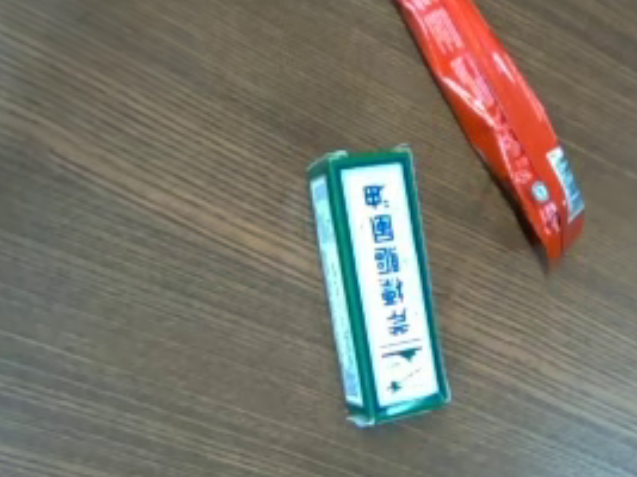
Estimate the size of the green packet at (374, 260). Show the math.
Actual size: about 9.3 cm
Edges: (358, 156), (399, 417)
Apparent size = sqrt((399 - 358)^2 + (417 - 156)^2) = 264 px
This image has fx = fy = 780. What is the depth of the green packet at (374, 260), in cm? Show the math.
Depth = focal length * actual size / apparent size = 780 * 9.3 / 264 = 27.5 cm
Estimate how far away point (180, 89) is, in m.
0.280
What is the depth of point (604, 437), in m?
0.334
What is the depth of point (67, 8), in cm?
26.8
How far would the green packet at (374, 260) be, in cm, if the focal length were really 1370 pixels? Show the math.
Depth = focal length * actual size / apparent size = 1370 * 9.3 / 264 = 48.3 cm
